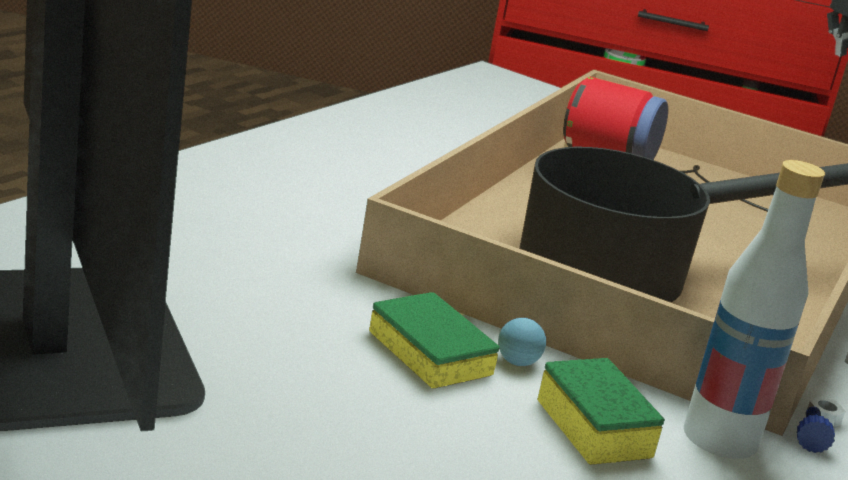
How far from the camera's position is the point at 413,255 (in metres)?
1.12

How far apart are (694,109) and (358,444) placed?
833mm

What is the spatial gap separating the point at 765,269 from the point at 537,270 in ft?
0.71

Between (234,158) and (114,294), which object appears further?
(234,158)

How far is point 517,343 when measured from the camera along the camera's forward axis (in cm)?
102.9

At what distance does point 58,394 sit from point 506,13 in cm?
156.8

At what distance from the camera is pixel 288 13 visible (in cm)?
378.2

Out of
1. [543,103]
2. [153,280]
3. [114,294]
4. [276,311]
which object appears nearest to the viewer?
[153,280]

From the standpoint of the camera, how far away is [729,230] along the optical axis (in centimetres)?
139.7

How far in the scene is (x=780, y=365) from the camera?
3.112ft

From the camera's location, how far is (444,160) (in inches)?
49.09

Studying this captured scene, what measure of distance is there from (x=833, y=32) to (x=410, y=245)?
891 millimetres

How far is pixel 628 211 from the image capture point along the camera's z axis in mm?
1304

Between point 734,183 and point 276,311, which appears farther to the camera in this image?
point 734,183

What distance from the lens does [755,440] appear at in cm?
97.6

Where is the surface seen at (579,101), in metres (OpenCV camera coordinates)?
(0.170, -0.152, 1.383)

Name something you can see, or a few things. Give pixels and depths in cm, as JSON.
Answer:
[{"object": "bolt", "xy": [815, 431], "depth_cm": 99.5}, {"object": "nut", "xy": [829, 409], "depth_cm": 105.6}]

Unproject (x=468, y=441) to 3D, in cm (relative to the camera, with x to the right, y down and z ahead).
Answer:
(3.3, 14.9, 93.7)
